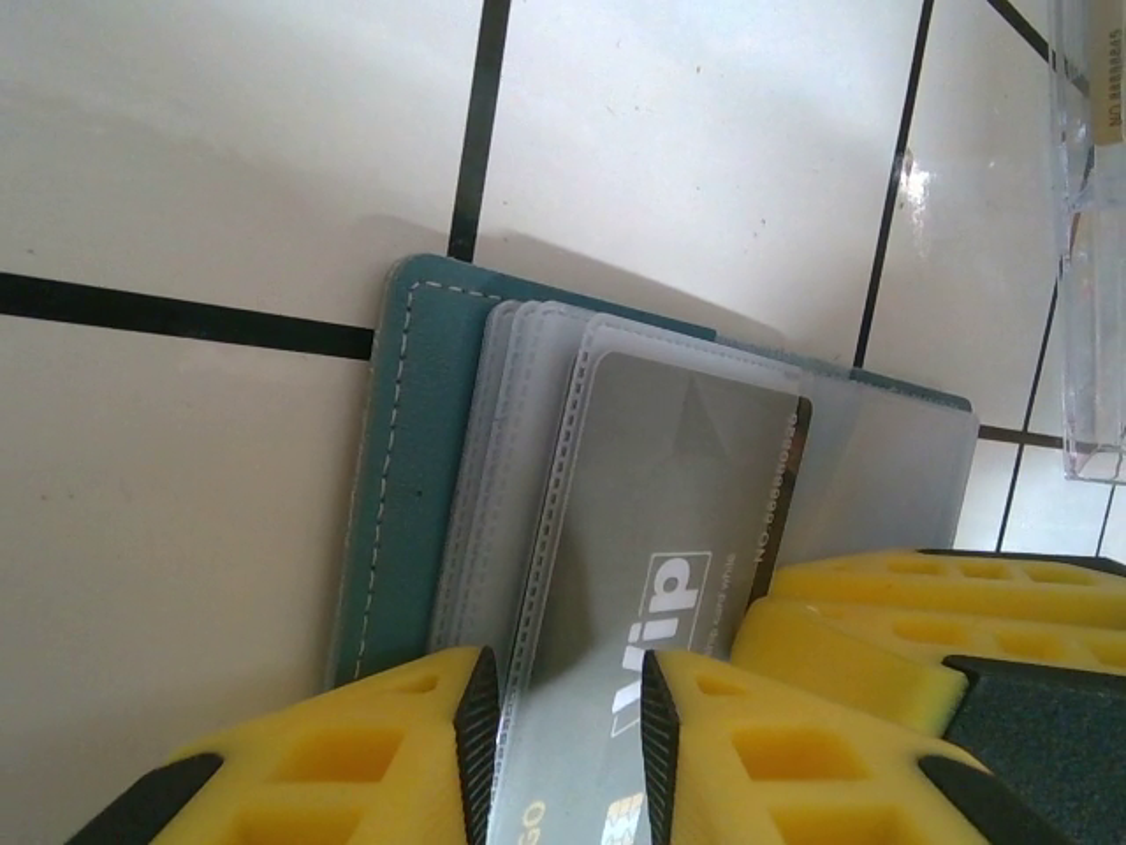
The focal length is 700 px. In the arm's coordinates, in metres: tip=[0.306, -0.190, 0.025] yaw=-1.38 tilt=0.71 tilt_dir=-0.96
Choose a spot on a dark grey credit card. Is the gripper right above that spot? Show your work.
Dark grey credit card: pixel (687, 511)
Spot straight below the gripper: (553, 668)
Offset right in the picture: about 0.026 m
Offset up in the picture: about 0.017 m
Picture right, in the arm's axes = (cos(yaw), sin(yaw)) = (cos(-1.38), sin(-1.38)) = (0.190, -0.982)
Picture up, in the arm's axes = (-sin(yaw), cos(yaw)) = (0.982, 0.190)
Move = offset right * picture right + offset up * picture up = 0.026 * (0.190, -0.982) + 0.017 * (0.982, 0.190) = (0.022, -0.022) m
New position = tip + move = (0.306, -0.190) + (0.022, -0.022) = (0.328, -0.212) m
Distance to move = sqrt(0.022^2 + (-0.022)^2) = 0.031 m
Lined up (within 0.02 m)? 0.031 >= 0.02, so no
